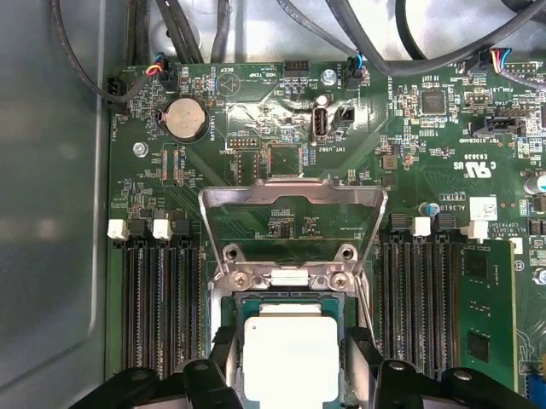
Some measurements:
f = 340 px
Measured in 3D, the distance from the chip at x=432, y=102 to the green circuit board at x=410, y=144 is 0.9 inches.
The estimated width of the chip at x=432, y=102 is 0.4 inches.
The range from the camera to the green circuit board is 6.5 inches.
